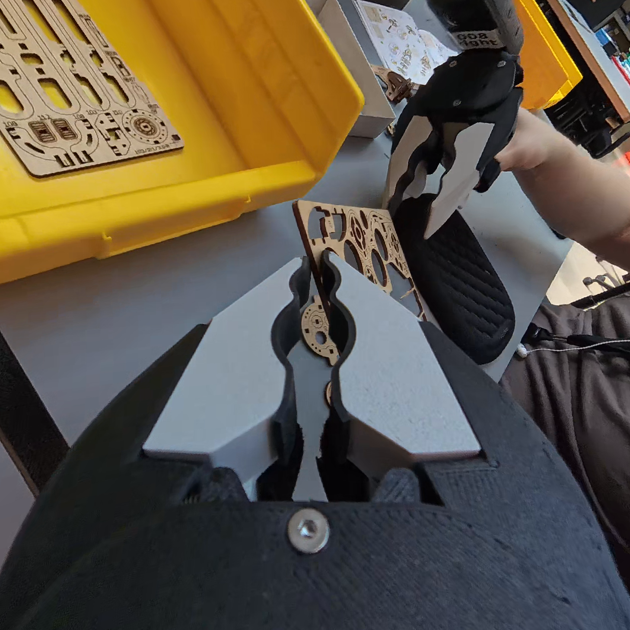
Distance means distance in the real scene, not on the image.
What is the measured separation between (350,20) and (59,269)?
1.604 ft

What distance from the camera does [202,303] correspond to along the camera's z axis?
0.209m

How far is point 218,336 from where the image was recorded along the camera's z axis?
9.2 cm

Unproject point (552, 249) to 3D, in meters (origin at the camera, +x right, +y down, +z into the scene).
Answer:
(0.404, -0.116, 0.581)

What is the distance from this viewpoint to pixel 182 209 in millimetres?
163

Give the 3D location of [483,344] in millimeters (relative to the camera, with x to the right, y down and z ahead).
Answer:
(159, 25, 331)

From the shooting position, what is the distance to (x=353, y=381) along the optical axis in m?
0.079

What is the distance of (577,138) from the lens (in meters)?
2.053

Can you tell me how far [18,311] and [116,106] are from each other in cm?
13.6

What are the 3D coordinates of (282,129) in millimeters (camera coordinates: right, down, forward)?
(-22, -126, 224)

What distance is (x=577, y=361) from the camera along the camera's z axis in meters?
0.453

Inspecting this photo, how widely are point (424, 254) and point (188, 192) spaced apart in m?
0.228

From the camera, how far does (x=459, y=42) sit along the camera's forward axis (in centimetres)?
27.0

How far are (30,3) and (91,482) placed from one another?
28.7 centimetres

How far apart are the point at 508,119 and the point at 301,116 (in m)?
0.169

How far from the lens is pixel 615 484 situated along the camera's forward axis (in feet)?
1.184

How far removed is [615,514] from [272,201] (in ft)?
1.476

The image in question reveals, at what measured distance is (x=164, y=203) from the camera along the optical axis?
0.157 meters
